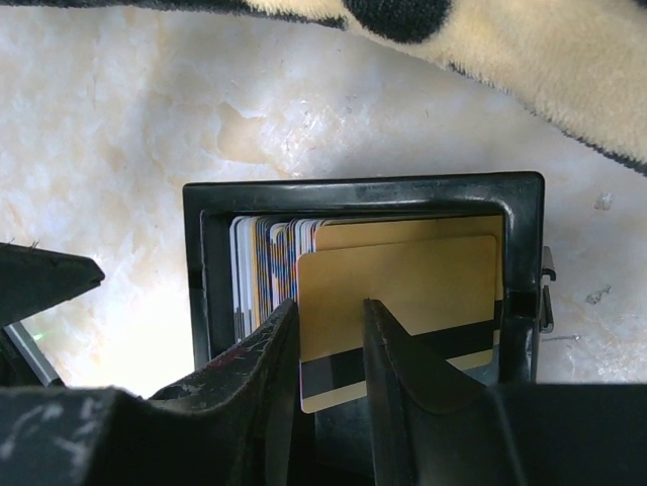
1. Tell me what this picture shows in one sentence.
A dark gripper is at a gold card with a black stripe in a black box of cards, which sits on a mottled pale surface near a spotted fuzzy fabric.
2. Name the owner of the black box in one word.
Can't tell
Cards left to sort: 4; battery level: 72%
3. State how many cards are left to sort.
There are 4 cards left to sort.
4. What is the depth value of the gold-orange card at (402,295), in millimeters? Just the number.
141
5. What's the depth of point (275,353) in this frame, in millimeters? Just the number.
98
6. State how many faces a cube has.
A cube has six faces.
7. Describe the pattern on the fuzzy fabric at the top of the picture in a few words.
Black spots on a cream background
